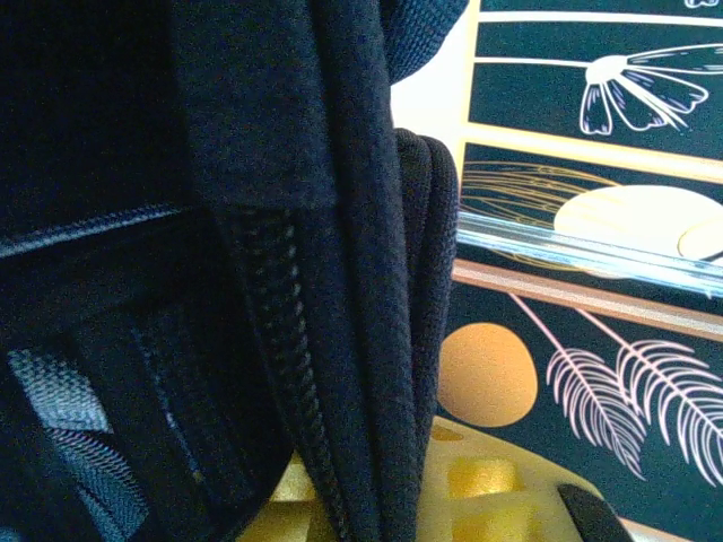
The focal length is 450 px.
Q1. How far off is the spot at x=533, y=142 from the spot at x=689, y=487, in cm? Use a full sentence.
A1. The Euclidean distance from the spot at x=689, y=487 to the spot at x=533, y=142 measures 56.8 cm.

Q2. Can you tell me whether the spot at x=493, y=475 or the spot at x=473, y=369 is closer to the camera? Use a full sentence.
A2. Between the spot at x=493, y=475 and the spot at x=473, y=369, the one that comes first in depth is the spot at x=493, y=475.

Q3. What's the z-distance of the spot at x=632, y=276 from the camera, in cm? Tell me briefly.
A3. The camera depth at the spot at x=632, y=276 is 78.1 cm.

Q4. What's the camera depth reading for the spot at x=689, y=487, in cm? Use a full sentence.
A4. The spot at x=689, y=487 appears at a camera distance of 66.8 cm.

